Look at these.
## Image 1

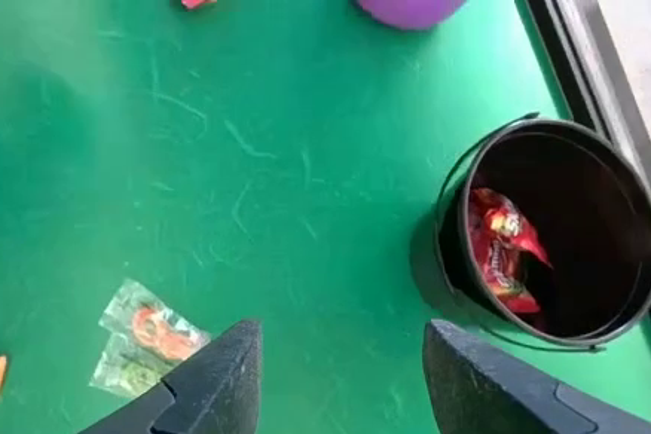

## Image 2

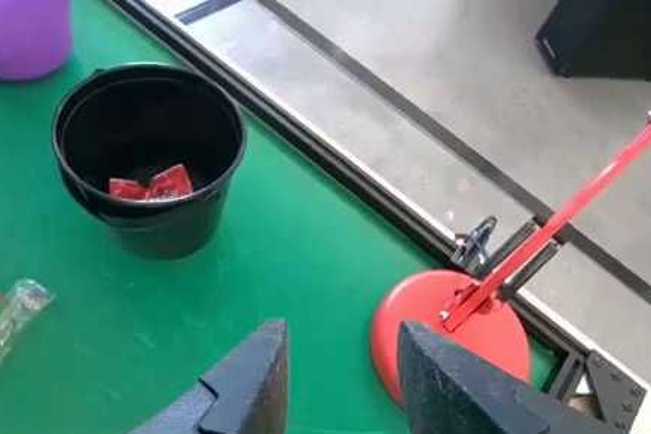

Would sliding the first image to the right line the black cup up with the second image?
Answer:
No.
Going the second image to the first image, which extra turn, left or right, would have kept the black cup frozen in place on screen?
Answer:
Right.
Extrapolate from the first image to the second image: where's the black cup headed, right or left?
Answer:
Left.
